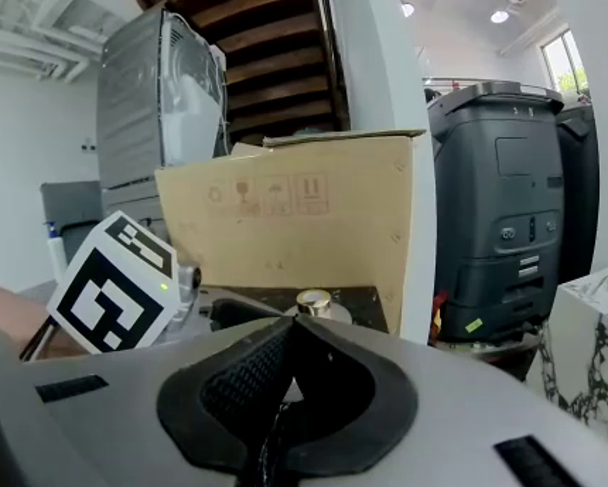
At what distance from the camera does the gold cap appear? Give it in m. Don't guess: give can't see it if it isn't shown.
roughly 0.186 m
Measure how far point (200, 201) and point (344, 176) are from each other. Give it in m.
roughly 0.275 m
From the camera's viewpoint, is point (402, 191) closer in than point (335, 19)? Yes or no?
yes
